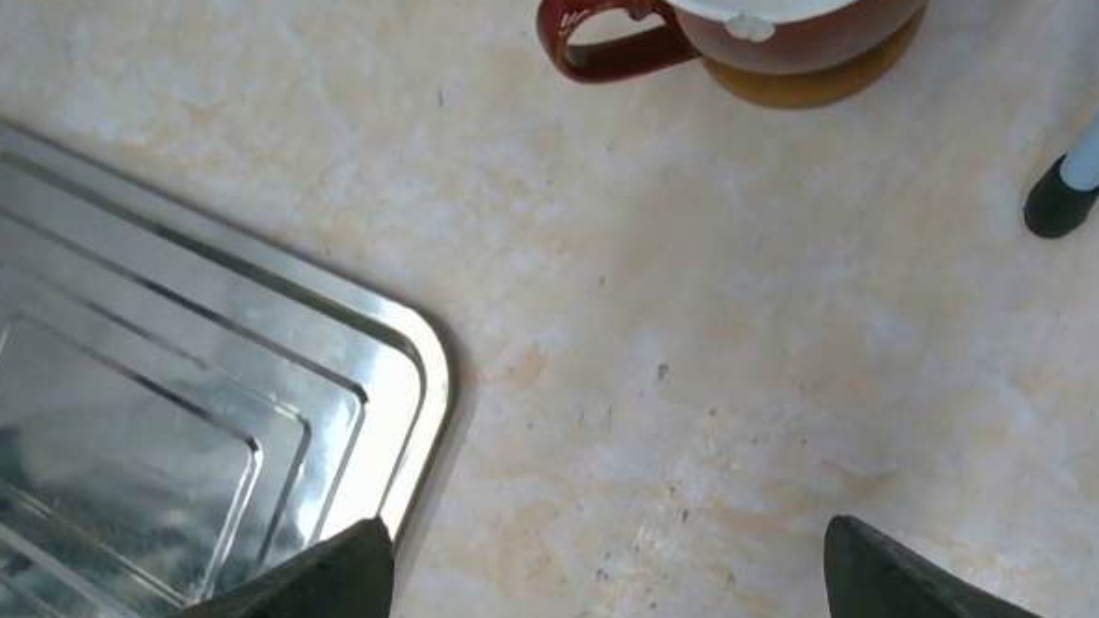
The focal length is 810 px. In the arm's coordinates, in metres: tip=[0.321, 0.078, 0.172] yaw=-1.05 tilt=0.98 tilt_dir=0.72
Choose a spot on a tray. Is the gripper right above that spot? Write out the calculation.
Tray: at (144, 401)
Spot straight below the gripper: (736, 511)
Error right in the picture ~ -0.288 m
Error up in the picture ~ 0.050 m
Picture right, in the arm's axes = (cos(yaw), sin(yaw)) = (cos(-1.05), sin(-1.05)) = (0.498, -0.867)
Picture up, in the arm's axes = (-sin(yaw), cos(yaw)) = (0.867, 0.498)
Move = error right * picture right + error up * picture up = -0.288 * (0.498, -0.867) + 0.050 * (0.867, 0.498) = (-0.100, 0.275) m
New position = tip + move = (0.321, 0.078) + (-0.100, 0.275) = (0.221, 0.353) m
Length of the move = sqrt((-0.100)**2 + 0.275**2) = 0.293 m
Lined up (within 0.02 m)? 0.293 >= 0.02, so no
